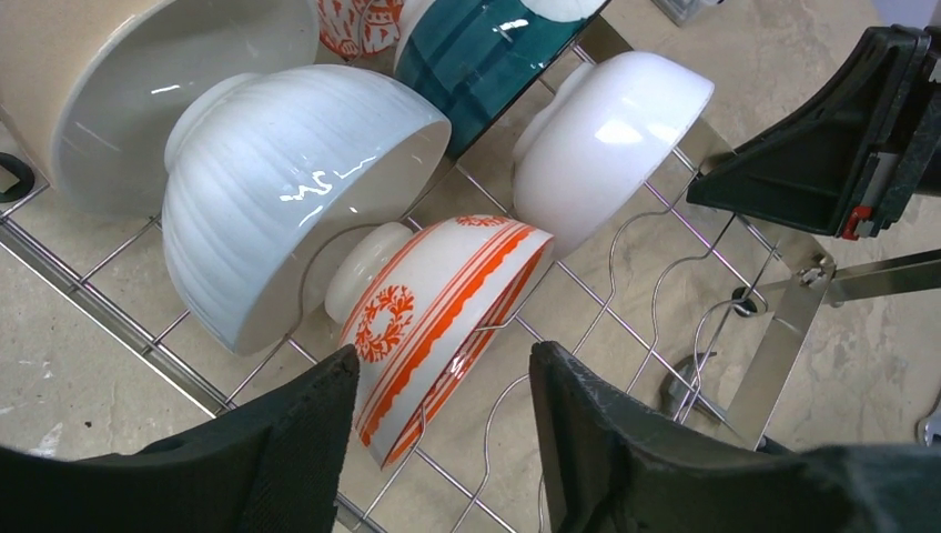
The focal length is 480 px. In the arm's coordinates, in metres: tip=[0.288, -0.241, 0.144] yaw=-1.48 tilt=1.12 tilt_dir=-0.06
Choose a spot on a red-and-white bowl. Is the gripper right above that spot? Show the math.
Red-and-white bowl: pixel (444, 300)
Going straight down, the gripper lands at: (452, 351)
Gap right in the image ~ -0.004 m
Gap up in the image ~ 0.015 m
Image right, in the arm's axes = (cos(yaw), sin(yaw)) = (cos(-1.48), sin(-1.48)) = (0.091, -0.996)
Image up, in the arm's axes = (-sin(yaw), cos(yaw)) = (0.996, 0.091)
Move = gap right * image right + gap up * image up = -0.004 * (0.091, -0.996) + 0.015 * (0.996, 0.091) = (0.015, 0.005) m
Goal = tip + move = (0.288, -0.241) + (0.015, 0.005) = (0.303, -0.236) m
Distance to move = sqrt(0.015**2 + 0.005**2) = 0.016 m
Lined up (within 0.02 m)? 0.016 < 0.02, so yes
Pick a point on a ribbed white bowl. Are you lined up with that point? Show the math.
Ribbed white bowl: pixel (277, 189)
Going straight down, the gripper lands at: (452, 351)
Gap right in the image ~ -0.054 m
Gap up in the image ~ 0.041 m
Image right, in the arm's axes = (cos(yaw), sin(yaw)) = (cos(-1.48), sin(-1.48)) = (0.091, -0.996)
Image up, in the arm's axes = (-sin(yaw), cos(yaw)) = (0.996, 0.091)
Move = gap right * image right + gap up * image up = -0.054 * (0.091, -0.996) + 0.041 * (0.996, 0.091) = (0.036, 0.058) m
Goal = tip + move = (0.288, -0.241) + (0.036, 0.058) = (0.324, -0.183) m
Distance to move = sqrt(0.036**2 + 0.058**2) = 0.068 m
Lined up (within 0.02 m)? 0.068 >= 0.02, so no
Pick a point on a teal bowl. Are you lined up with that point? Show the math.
Teal bowl: pixel (477, 50)
Going straight down, the gripper lands at: (452, 351)
Gap right in the image ~ 0.008 m
Gap up in the image ~ 0.113 m
Image right, in the arm's axes = (cos(yaw), sin(yaw)) = (cos(-1.48), sin(-1.48)) = (0.091, -0.996)
Image up, in the arm's axes = (-sin(yaw), cos(yaw)) = (0.996, 0.091)
Move = gap right * image right + gap up * image up = 0.008 * (0.091, -0.996) + 0.113 * (0.996, 0.091) = (0.113, 0.002) m
Goal = tip + move = (0.288, -0.241) + (0.113, 0.002) = (0.401, -0.239) m
Distance to move = sqrt(0.113**2 + 0.002**2) = 0.113 m
Lined up (within 0.02 m)? 0.113 >= 0.02, so no
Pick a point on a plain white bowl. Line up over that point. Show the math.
Plain white bowl: pixel (605, 139)
Going straight down, the gripper lands at: (452, 351)
Gap right in the image ~ 0.062 m
Gap up in the image ~ 0.087 m
Image right, in the arm's axes = (cos(yaw), sin(yaw)) = (cos(-1.48), sin(-1.48)) = (0.091, -0.996)
Image up, in the arm's axes = (-sin(yaw), cos(yaw)) = (0.996, 0.091)
Move = gap right * image right + gap up * image up = 0.062 * (0.091, -0.996) + 0.087 * (0.996, 0.091) = (0.092, -0.054) m
Goal = tip + move = (0.288, -0.241) + (0.092, -0.054) = (0.380, -0.295) m
Distance to move = sqrt(0.092**2 + (-0.054)**2) = 0.107 m
Lined up already (within 0.02 m)? 0.107 >= 0.02, so no
